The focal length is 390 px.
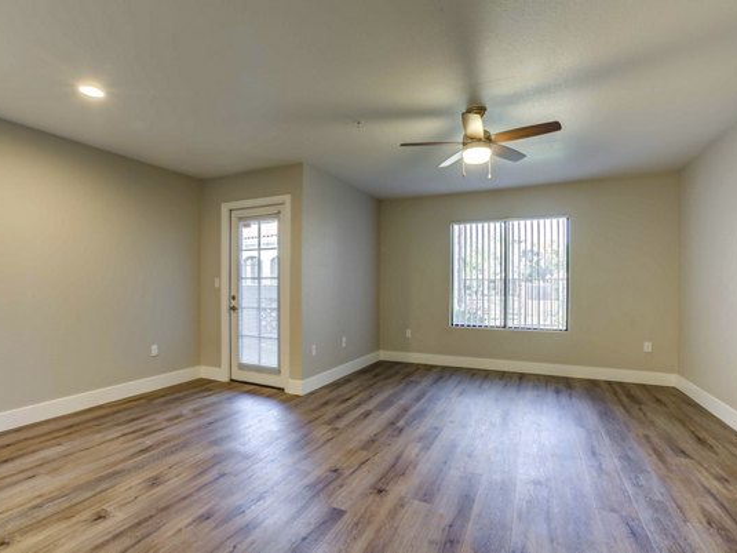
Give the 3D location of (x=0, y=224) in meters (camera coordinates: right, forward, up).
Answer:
(-3.02, 3.10, 0.43)

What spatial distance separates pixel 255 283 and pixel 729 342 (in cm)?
472

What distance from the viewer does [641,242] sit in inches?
199

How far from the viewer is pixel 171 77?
8.28ft

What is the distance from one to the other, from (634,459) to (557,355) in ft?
8.55

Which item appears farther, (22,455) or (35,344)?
(35,344)

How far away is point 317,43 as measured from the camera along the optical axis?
7.19 feet

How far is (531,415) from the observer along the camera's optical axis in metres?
3.78

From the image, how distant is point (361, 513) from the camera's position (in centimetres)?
214

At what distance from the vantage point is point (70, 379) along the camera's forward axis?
3576 mm

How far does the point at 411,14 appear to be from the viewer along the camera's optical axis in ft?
6.48

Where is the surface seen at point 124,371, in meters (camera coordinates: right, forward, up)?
(-2.59, 4.07, -1.01)

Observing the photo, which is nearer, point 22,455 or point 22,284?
point 22,455

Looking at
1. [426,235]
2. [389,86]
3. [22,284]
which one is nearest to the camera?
[389,86]

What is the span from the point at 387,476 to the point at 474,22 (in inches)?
105

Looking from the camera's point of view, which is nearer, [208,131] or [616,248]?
[208,131]

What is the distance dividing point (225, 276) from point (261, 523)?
3338mm

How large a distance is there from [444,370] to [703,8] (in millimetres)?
4523

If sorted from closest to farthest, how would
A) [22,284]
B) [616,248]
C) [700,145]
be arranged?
[22,284], [700,145], [616,248]

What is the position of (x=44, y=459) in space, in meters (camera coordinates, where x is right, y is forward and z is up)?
(-2.26, 2.64, -1.28)

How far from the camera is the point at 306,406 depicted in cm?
392

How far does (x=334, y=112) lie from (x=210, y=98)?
92 cm

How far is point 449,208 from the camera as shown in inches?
235
